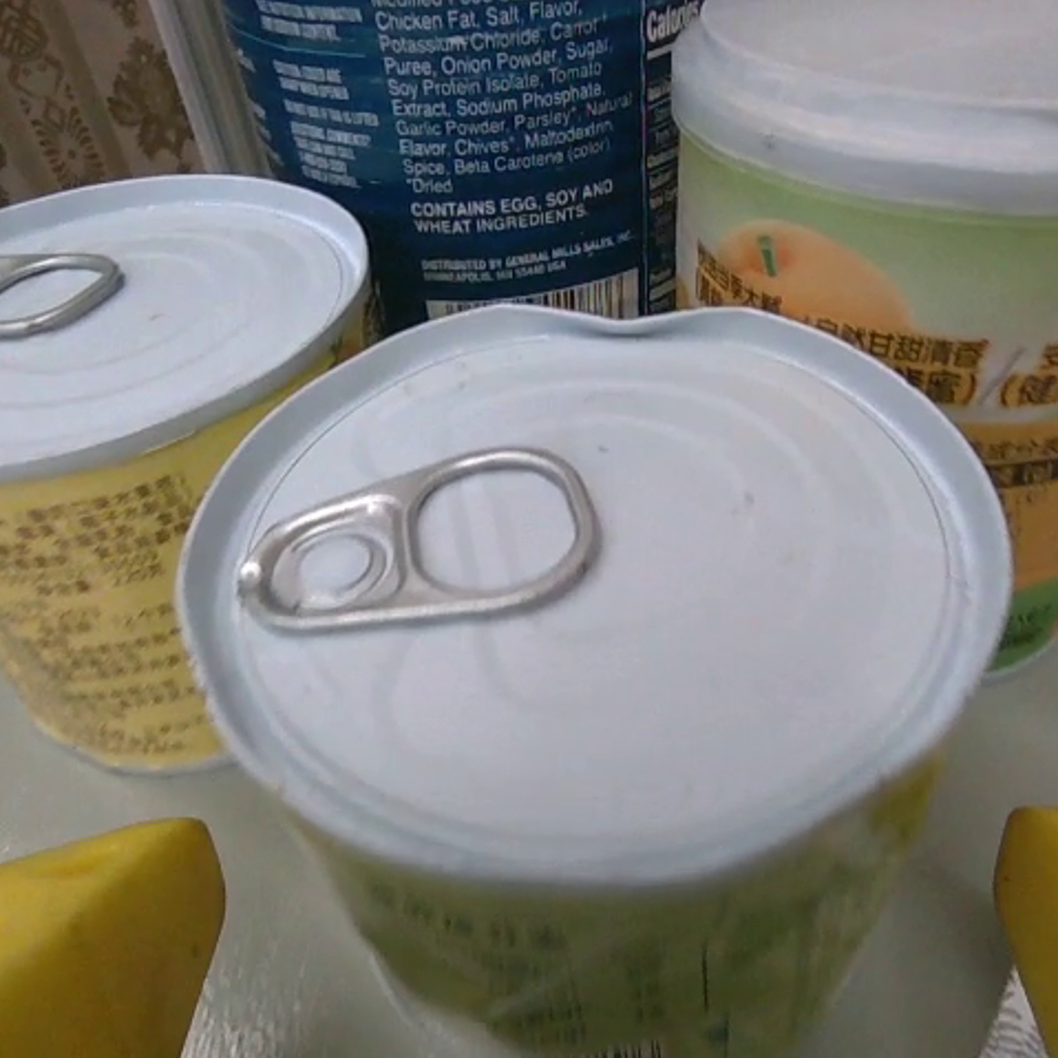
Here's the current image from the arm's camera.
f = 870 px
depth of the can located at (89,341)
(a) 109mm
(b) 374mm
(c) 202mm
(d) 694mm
(a) 109mm
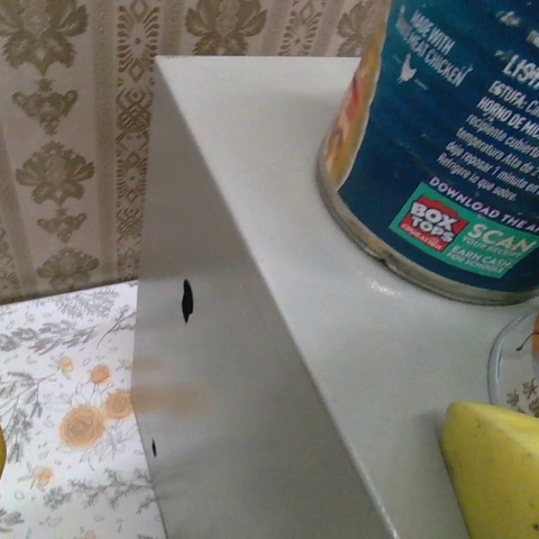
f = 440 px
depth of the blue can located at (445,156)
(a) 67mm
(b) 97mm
(b) 97mm
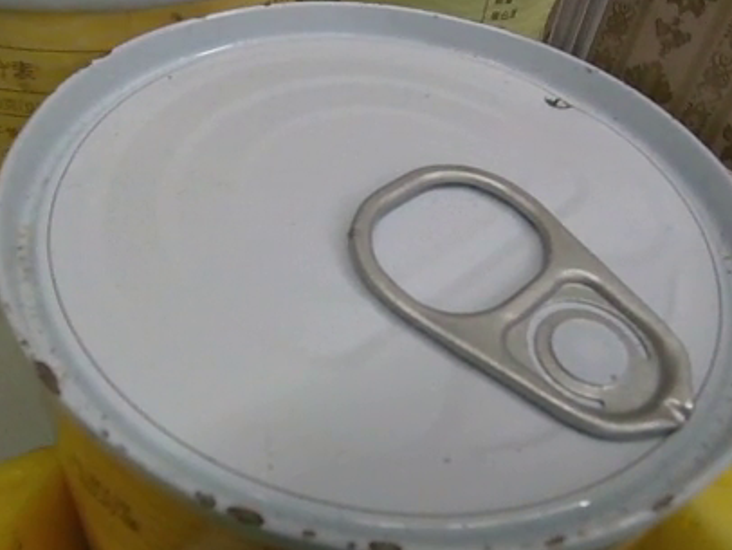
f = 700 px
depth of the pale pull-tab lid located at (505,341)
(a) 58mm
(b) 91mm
(a) 58mm
